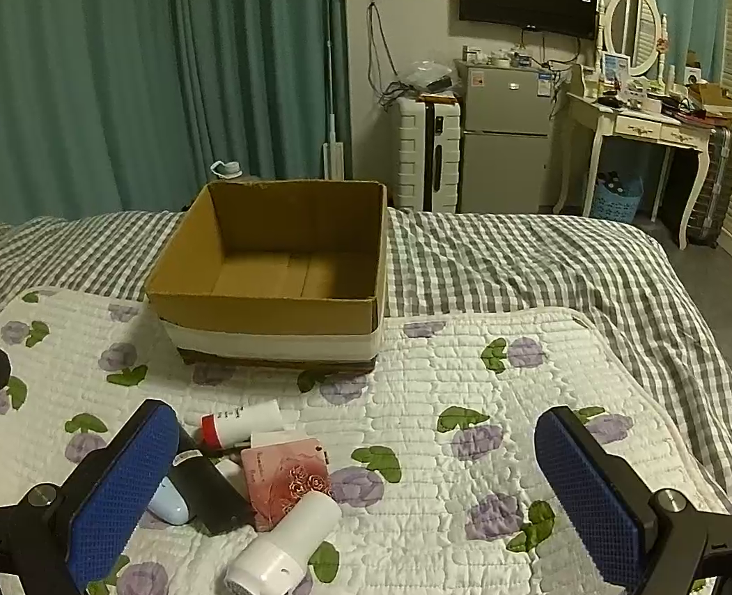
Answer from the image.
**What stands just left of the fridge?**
a white suitcase

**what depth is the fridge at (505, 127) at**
1.73 meters

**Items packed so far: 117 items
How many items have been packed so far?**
So far, 117 items have been packed.

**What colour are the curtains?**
The curtains are teal.

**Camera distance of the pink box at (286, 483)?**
0.32 meters

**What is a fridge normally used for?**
keeping food and drinks cold

